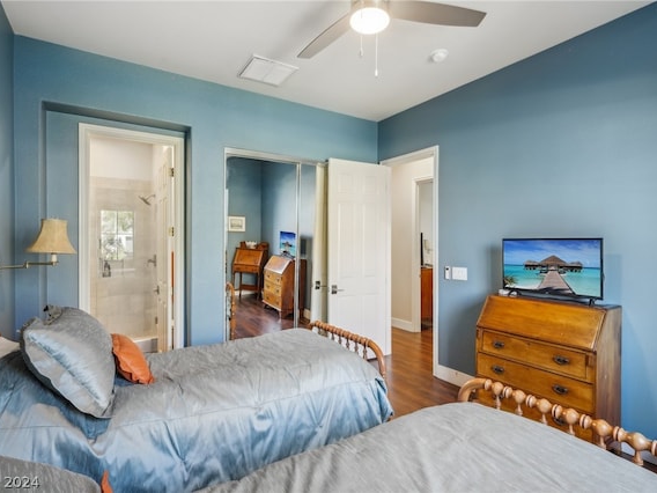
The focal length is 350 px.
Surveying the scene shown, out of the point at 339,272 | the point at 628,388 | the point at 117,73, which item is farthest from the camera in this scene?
the point at 339,272

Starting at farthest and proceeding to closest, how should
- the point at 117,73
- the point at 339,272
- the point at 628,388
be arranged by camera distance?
the point at 339,272
the point at 117,73
the point at 628,388

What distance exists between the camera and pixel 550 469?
1028 mm

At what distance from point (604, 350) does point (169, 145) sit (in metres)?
3.85

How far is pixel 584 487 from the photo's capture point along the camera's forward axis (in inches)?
37.3

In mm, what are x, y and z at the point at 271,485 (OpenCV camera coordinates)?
(-172, 721, 1062)

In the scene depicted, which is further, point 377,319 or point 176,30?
point 377,319

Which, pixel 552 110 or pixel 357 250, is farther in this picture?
pixel 357 250

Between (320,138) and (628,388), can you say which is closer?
(628,388)

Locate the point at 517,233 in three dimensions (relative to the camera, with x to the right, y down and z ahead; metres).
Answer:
(1.60, -0.11, 2.90)

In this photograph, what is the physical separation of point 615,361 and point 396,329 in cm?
344

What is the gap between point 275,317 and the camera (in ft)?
12.9

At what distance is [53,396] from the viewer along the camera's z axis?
1.36 metres

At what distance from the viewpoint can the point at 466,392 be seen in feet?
5.39

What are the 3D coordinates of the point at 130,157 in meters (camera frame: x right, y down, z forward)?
(-2.54, -1.14, 4.56)

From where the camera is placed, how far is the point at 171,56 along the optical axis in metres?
2.85

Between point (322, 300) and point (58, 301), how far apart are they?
94.5 inches

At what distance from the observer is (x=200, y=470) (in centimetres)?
152

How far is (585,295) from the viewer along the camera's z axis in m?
2.31

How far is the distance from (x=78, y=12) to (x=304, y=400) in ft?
9.21

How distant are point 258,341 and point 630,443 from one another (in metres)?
1.92

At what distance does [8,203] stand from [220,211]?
1.48 meters

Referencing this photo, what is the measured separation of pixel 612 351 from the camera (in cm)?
219
